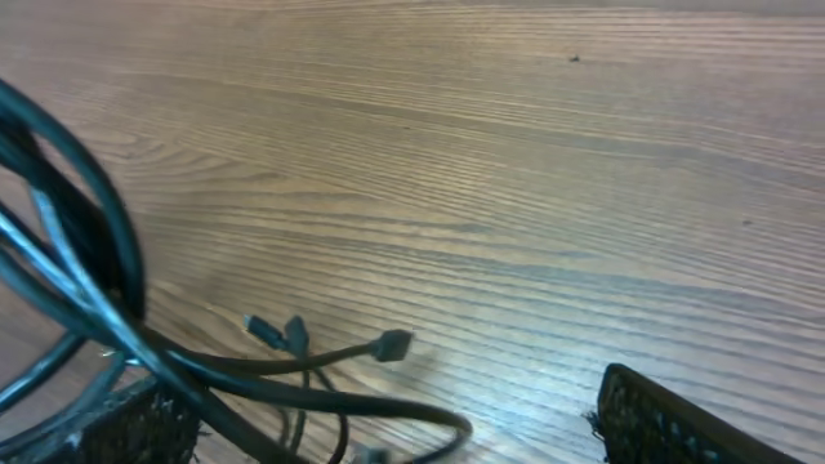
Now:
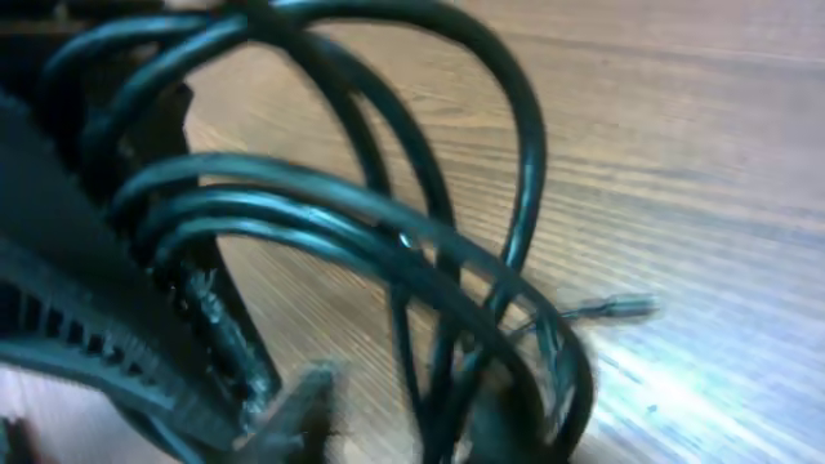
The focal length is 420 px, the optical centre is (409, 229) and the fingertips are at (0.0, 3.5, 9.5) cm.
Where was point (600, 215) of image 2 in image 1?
[410, 270]
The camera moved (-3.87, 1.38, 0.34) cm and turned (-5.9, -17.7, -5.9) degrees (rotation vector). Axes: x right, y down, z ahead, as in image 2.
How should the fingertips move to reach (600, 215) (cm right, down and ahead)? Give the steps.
Same point in image 1: (410, 270)
Lens distortion: small
Corrected for the turn = (410, 270) rotated by (5.9, 17.7, 5.9) degrees = (541, 234)
Shift in x = 541 - 600 = -59 px
Pixels from centre = 541 - 409 = 132 px
Depth = (focal length * move right - pixels from centre * move ahead) / shift = (420 * (-3.87) - 132 * 0.34) / (-59) = (-1625.4 - 44.88) / (-59) = -1670.28 / (-59) = 28.3 cm
Right of the camera = (x - centre x) * depth / focal length = (600 - 409) * 28.3 / 420 = 12.9 cm
Down from the camera = (y - centre y) * depth / focal length = (215 - 229) * 28.3 / 420 = -0.9 cm
Offset = (right, down, depth) - fingertips = (12.9, -0.9, 28.3) - (0.0, 3.5, 9.5) = (12.9, -4.4, 18.8) cm
Between the fingers? no
